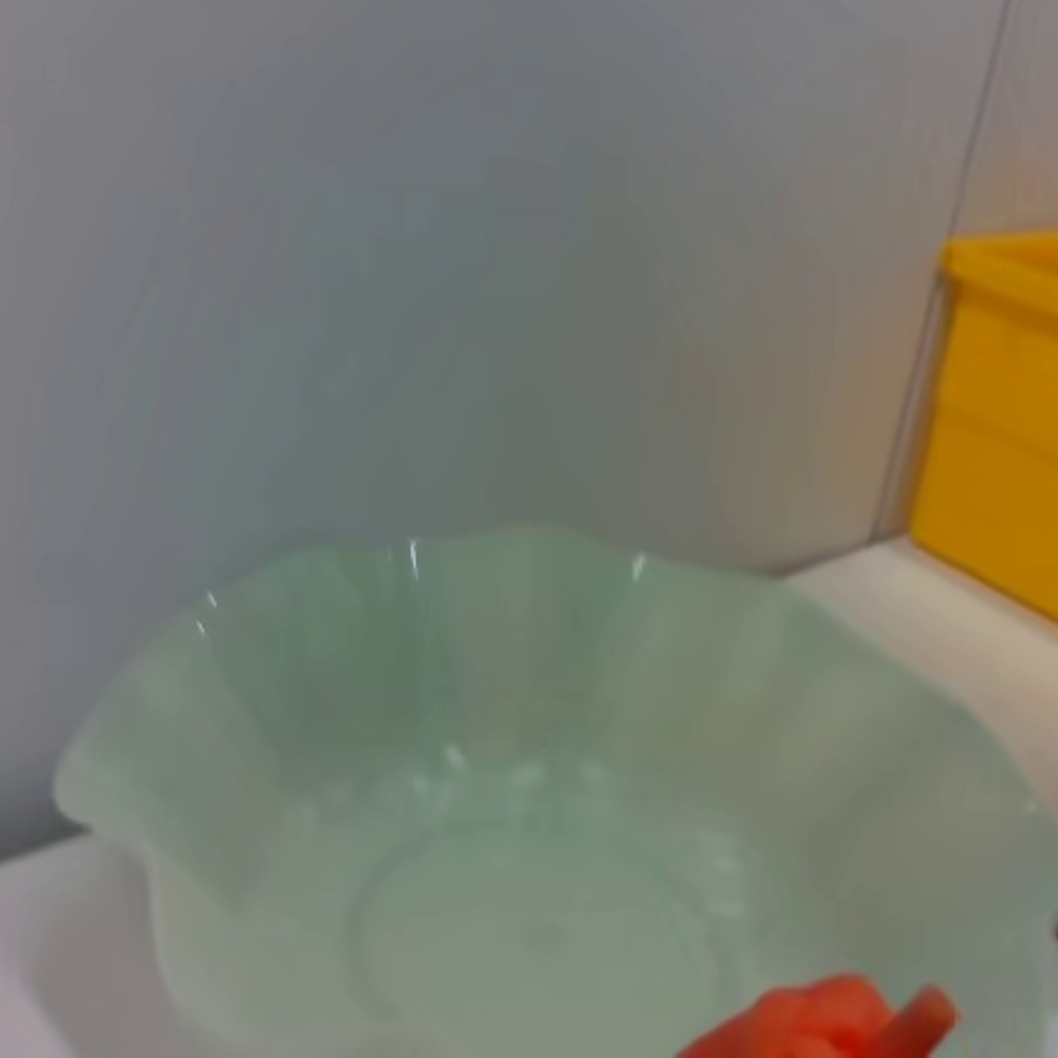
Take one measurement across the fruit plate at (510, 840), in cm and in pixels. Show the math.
True span ≈ 21.5 cm
Edges: (55, 794), (1034, 794)
Apparent span = 1034 − 55 = 979 px
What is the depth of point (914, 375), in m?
0.552
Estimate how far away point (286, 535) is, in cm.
39.8
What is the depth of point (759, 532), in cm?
53.2
